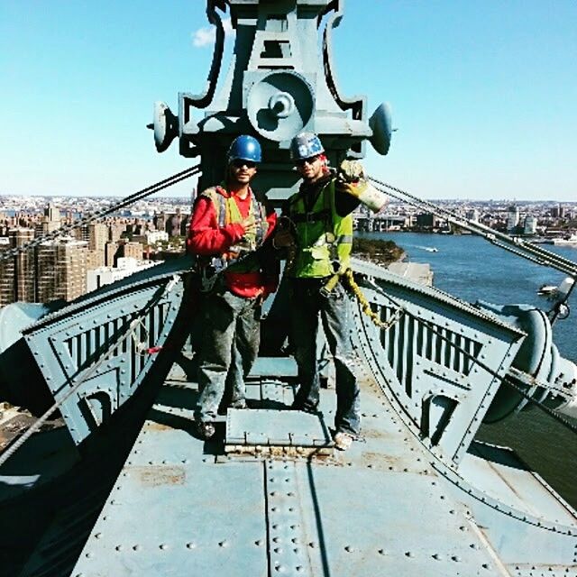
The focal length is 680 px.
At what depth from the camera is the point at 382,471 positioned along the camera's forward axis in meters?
3.46

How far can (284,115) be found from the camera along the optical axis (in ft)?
15.3

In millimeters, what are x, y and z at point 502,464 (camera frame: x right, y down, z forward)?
(2247, 1850, 7109)

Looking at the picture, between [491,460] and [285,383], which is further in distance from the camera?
[491,460]

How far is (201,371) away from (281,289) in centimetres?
143

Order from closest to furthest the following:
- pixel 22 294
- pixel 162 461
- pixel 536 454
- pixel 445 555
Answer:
pixel 445 555
pixel 162 461
pixel 536 454
pixel 22 294

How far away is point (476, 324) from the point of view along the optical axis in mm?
5074

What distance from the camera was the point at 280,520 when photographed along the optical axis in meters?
2.92

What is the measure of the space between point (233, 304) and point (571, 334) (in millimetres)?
38582

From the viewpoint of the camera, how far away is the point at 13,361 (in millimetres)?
5102

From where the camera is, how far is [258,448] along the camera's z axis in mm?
3561

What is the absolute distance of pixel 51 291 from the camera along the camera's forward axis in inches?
1868

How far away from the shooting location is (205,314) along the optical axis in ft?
13.7

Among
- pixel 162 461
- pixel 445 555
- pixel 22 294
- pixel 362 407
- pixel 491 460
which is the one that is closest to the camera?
pixel 445 555

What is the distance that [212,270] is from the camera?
160 inches

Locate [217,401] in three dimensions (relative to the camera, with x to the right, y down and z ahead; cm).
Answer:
(-42, 67, 398)

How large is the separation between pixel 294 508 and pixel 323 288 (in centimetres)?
136

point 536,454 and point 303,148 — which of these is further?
point 536,454

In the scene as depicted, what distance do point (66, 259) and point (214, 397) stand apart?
155ft

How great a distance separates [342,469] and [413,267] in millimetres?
57376

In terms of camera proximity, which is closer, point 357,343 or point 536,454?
point 357,343

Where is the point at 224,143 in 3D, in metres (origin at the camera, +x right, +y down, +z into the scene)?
(-0.49, -1.10, 5.14)

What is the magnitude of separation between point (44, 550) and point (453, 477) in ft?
8.51
